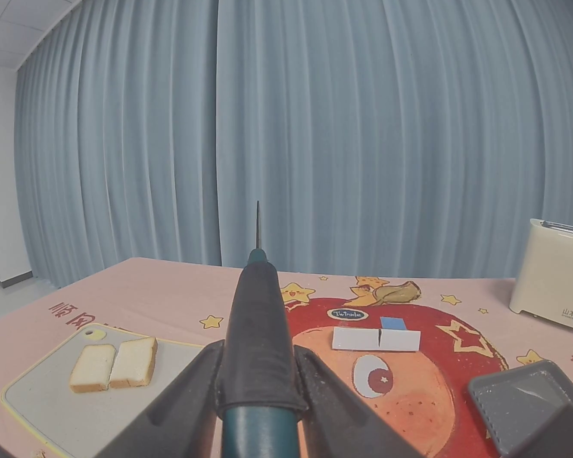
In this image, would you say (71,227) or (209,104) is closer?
(209,104)

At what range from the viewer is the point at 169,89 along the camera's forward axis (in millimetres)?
957

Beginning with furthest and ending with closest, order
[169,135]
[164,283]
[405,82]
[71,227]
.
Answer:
[71,227] → [169,135] → [405,82] → [164,283]

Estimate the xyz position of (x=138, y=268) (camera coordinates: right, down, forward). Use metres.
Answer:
(-0.398, 0.108, 0.524)

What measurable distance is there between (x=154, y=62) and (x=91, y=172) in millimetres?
871

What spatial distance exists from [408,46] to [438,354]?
1.106m

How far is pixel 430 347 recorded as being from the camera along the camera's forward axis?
258 mm

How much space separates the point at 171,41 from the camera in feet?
2.909

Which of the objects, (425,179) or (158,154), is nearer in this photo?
(425,179)

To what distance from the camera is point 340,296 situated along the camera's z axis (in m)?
0.413

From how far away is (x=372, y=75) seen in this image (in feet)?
2.643

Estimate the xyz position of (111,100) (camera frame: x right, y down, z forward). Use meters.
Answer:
(-1.108, -0.849, 1.066)

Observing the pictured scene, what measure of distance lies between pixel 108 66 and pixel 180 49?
63.0 cm

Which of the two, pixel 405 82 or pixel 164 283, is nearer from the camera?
pixel 164 283

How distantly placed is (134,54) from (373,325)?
5.764ft

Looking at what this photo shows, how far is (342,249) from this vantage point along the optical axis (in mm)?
990

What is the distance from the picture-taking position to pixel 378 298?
40.0 centimetres

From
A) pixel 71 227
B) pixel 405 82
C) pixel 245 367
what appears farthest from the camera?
pixel 71 227

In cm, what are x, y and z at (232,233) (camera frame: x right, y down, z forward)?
(-25.5, 2.4, 104.1)

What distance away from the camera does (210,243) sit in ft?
3.544

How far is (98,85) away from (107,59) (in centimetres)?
19.8

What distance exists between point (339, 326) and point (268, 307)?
0.936ft

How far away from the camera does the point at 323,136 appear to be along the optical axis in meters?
0.903
